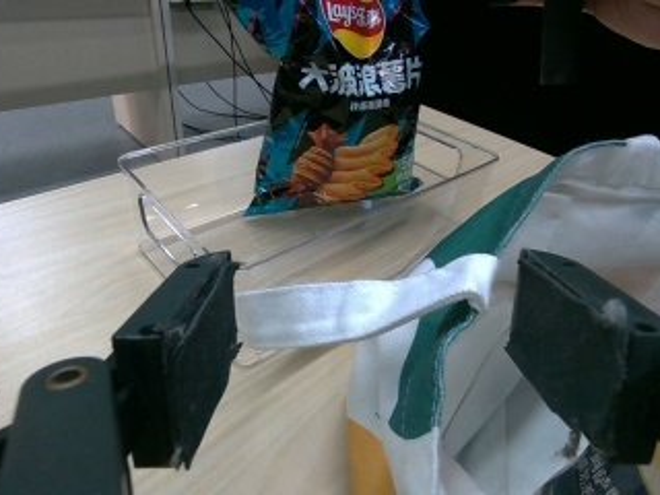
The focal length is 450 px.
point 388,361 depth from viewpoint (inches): 7.1
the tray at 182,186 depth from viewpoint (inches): 17.0
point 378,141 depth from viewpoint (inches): 13.7
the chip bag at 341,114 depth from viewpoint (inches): 12.9
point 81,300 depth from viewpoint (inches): 12.0
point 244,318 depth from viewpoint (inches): 7.3
